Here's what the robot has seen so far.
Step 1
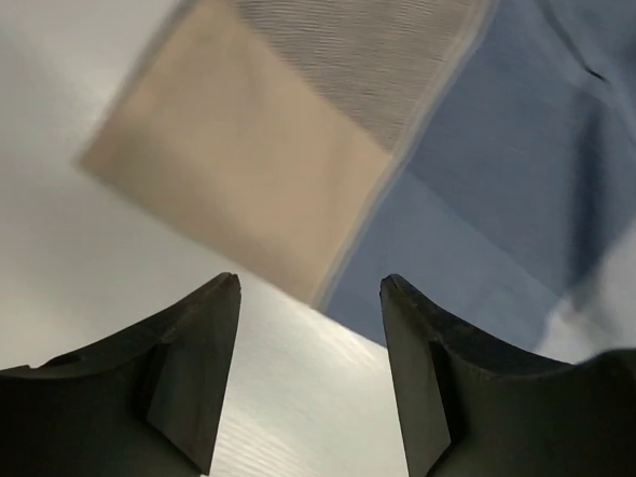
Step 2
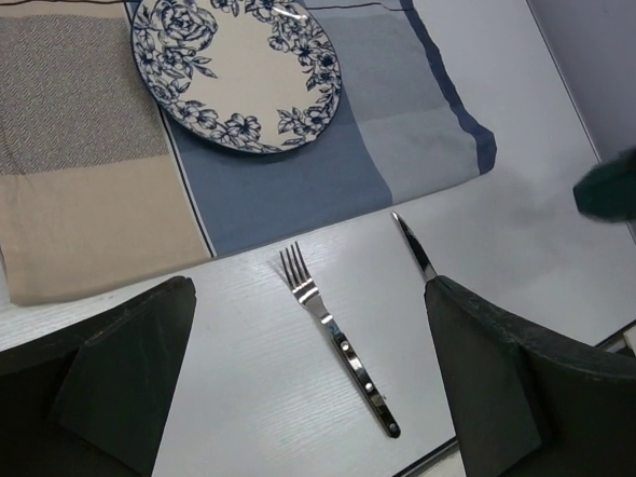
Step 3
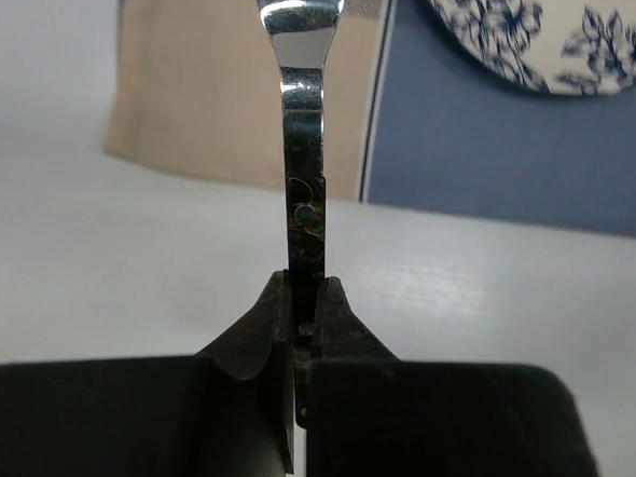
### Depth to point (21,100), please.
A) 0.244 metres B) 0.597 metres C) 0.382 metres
A

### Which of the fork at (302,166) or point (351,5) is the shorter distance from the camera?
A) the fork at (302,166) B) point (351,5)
A

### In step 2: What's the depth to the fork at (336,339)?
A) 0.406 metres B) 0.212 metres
A

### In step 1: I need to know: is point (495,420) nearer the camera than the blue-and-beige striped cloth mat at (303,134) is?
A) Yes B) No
A

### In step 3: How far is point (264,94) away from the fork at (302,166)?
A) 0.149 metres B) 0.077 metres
A

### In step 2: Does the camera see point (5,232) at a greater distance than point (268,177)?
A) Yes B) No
B

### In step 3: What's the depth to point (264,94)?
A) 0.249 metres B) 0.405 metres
A

